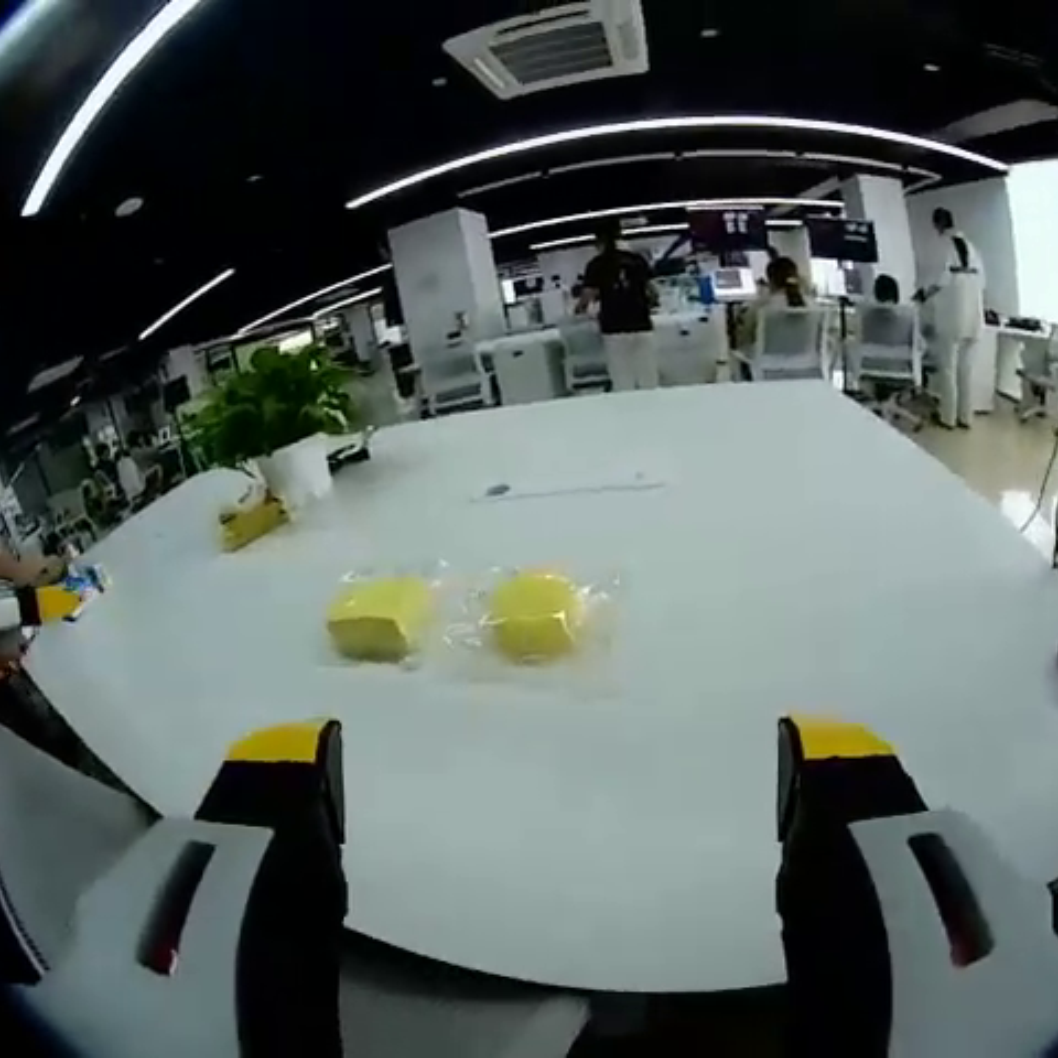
**If this photo were mirrored side-to-side, on which side of centre would the potted plant be: left or right?**
right

**If the yellow block at (x=538, y=607) were pushed straight away from the potted plant, which way would it move from the camera's view, right or left?**
right

**If paint floods the photo upward from the bottom, does the yellow block at (x=538, y=607) stay clear of it longer than the potted plant?**
no

**In a depth image where larger numbers mean farther from the camera, which would have the smaller value, the potted plant or the yellow block at (x=538, y=607)?**
the yellow block

**If an editor dragged the two together until they overlapped, respecting occlusion by depth, which of the potted plant or the yellow block at (x=538, y=607) would get covered?**
the potted plant

**After rotating the image 180 degrees, would the potted plant be shown higher than the yellow block at (x=538, y=607)?**
no

